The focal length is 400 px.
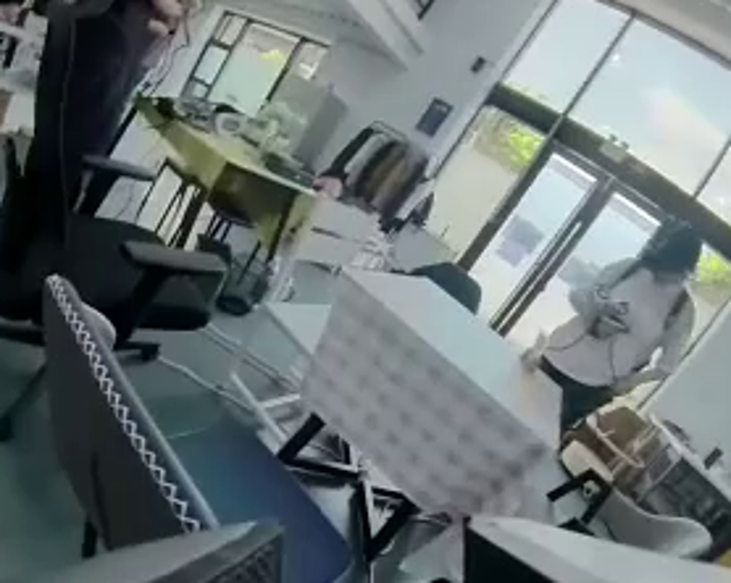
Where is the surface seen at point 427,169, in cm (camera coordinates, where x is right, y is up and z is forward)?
(68.7, 139.0, 440.0)

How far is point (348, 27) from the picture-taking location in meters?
5.056

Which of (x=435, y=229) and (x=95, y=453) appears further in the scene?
(x=435, y=229)

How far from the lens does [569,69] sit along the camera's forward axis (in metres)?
4.057

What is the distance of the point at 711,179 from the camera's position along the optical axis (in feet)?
10.716

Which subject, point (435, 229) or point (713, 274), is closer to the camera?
point (713, 274)

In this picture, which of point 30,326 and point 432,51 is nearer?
point 30,326

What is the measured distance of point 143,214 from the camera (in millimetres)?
2454

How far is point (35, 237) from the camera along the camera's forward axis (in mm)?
695

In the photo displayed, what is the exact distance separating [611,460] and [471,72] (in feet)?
14.182

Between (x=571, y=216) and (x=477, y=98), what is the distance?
1.739m

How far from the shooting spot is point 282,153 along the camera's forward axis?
2.027 metres

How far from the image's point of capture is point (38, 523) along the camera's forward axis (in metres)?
0.683

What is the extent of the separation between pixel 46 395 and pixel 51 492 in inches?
13.27

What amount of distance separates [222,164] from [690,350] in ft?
13.816

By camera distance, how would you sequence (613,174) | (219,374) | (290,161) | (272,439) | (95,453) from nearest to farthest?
(95,453) → (272,439) → (219,374) → (290,161) → (613,174)

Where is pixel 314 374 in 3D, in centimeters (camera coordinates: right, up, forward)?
(-14.4, -23.0, 108.4)

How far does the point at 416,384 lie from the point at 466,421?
0.149 m

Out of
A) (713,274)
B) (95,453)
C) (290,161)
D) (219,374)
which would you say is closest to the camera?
(95,453)

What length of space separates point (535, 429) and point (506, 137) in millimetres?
4350

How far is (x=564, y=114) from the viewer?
4052 millimetres

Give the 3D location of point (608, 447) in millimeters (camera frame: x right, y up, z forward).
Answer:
(1976, -1244, 2745)

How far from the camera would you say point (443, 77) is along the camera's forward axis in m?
4.468
